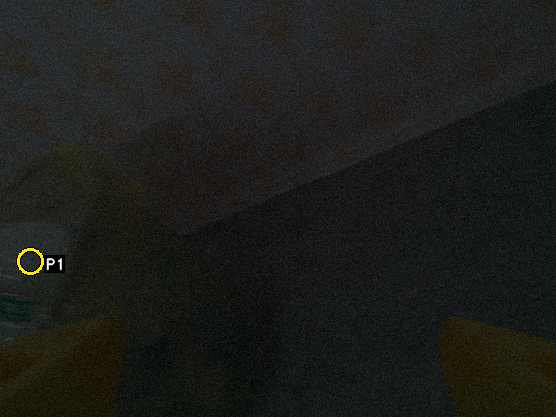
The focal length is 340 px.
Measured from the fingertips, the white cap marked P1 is 17 cm away.
